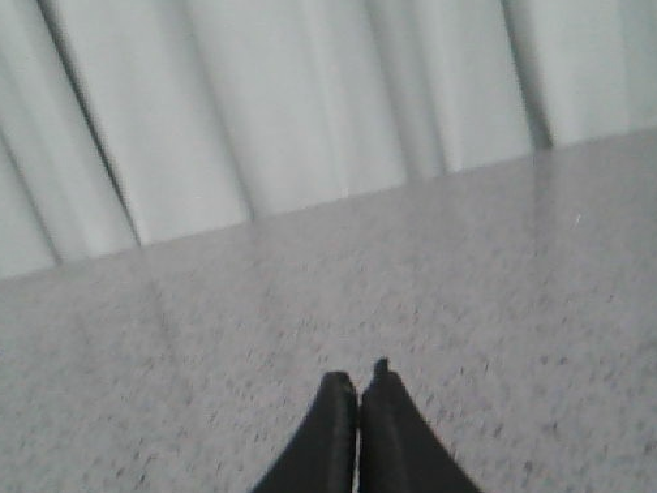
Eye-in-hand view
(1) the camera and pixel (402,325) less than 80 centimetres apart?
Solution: yes
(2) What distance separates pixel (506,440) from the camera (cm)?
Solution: 25.0 centimetres
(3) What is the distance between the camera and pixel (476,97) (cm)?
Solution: 61.0 centimetres
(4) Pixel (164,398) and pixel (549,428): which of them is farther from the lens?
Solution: pixel (164,398)
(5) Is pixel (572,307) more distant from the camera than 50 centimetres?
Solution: no
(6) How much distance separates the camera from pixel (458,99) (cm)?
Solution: 60.3 centimetres
